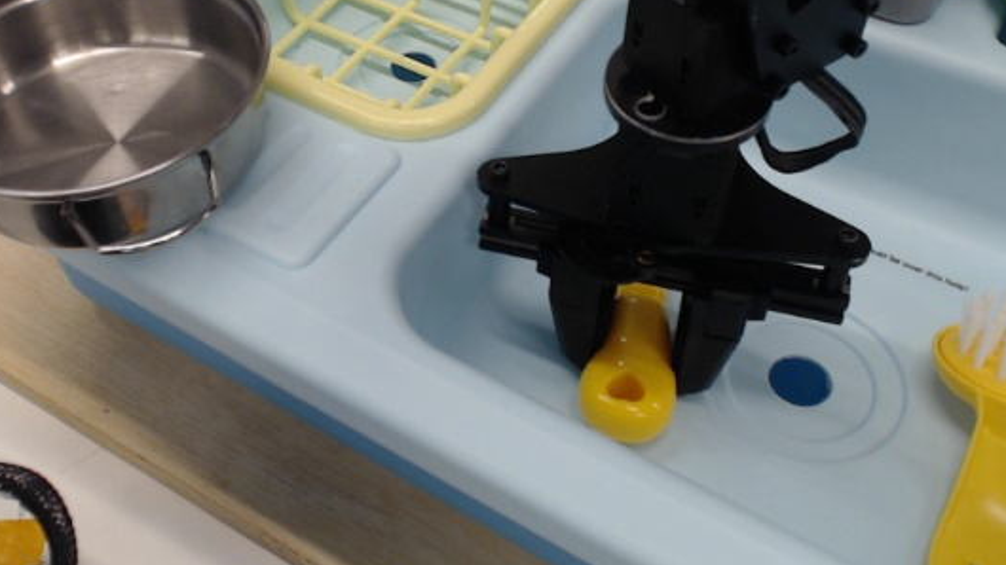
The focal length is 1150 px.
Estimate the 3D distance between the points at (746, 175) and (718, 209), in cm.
3.2
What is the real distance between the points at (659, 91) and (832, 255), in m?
0.07
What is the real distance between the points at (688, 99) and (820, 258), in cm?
6.6
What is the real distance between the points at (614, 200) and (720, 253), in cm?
3.1
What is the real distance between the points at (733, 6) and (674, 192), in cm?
6.1
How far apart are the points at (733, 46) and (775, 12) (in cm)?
1.6
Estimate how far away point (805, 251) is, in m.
0.30
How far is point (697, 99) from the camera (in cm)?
25.9
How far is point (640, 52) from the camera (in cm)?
26.8
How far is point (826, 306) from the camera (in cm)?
31.0
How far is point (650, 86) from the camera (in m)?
0.27
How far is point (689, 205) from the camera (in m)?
0.29
